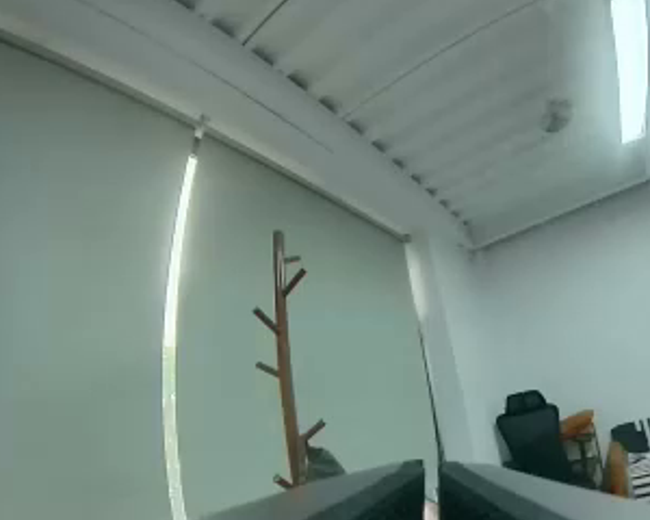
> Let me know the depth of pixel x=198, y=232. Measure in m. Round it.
The depth is 1.5 m.
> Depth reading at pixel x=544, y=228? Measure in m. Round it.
Maybe 3.1 m.
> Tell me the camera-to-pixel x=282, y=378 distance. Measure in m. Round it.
Looks like 0.8 m.
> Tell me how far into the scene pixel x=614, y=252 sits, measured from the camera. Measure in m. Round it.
Roughly 2.5 m.
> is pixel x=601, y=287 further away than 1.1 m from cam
yes
